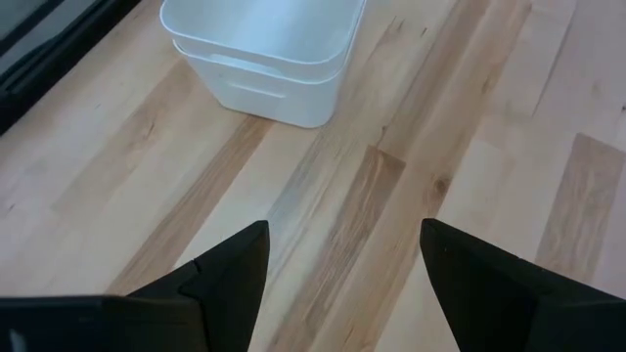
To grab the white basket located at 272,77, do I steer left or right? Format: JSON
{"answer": "left"}

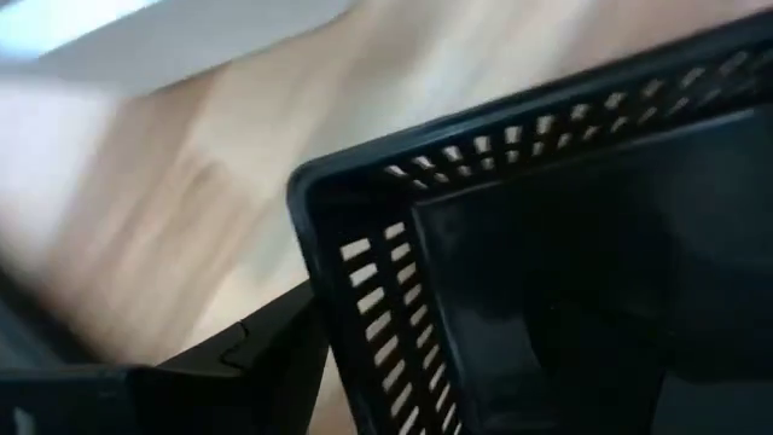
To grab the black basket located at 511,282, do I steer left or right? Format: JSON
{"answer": "right"}

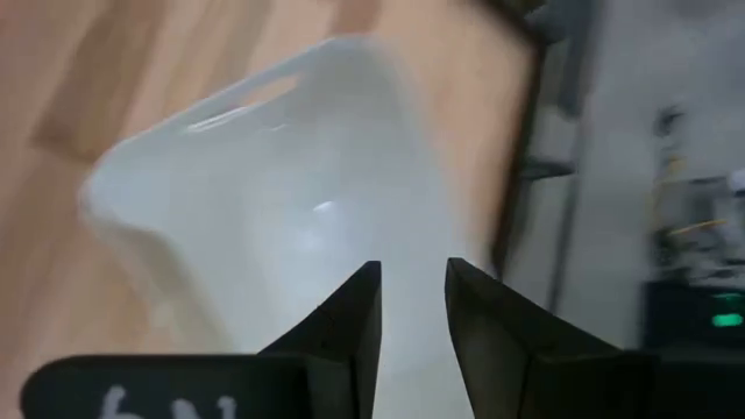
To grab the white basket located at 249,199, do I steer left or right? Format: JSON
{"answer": "left"}

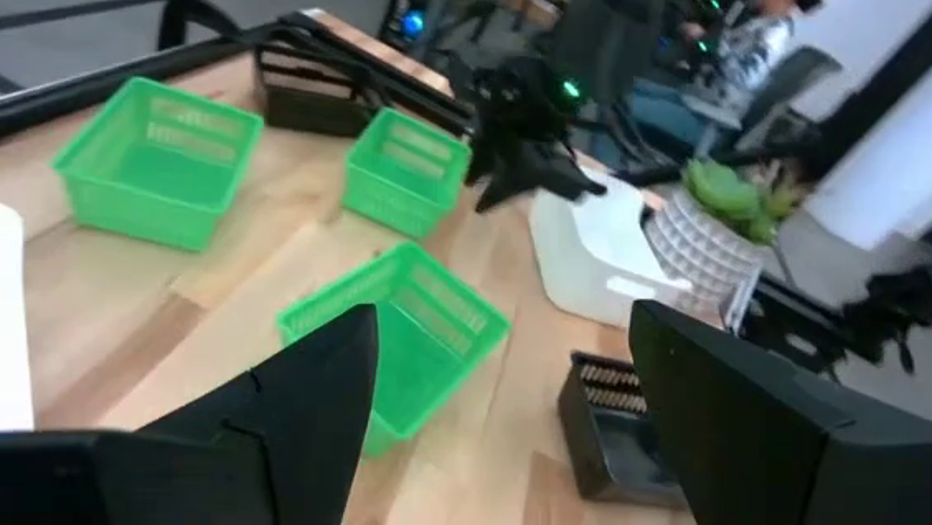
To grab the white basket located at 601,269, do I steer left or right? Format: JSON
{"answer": "right"}

